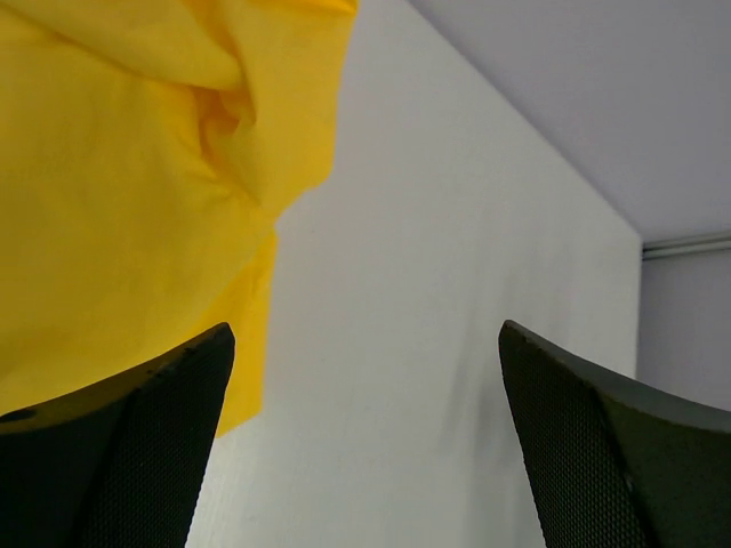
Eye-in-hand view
**Question:** Which object lies further away from the lens, the surface at column 528, row 159 or the surface at column 522, row 41?
**Answer:** surface at column 528, row 159

**Question:** Quick one: depth of the surface at column 427, row 317, in inches?
**Answer:** 19.4

**Question:** please estimate depth for the surface at column 226, row 445
Answer in inches.
**Answer:** 13.4

**Question:** Which object lies further away from the lens, the surface at column 337, row 172 or the surface at column 703, row 238?
**Answer:** surface at column 703, row 238

**Question:** Tell me the distance from the camera to the surface at column 13, row 256. Answer in inches.
**Answer:** 9.6

**Question:** Estimate the distance that separates the surface at column 522, row 41 and the surface at column 13, row 256. Answer in inches.
**Answer:** 22.1

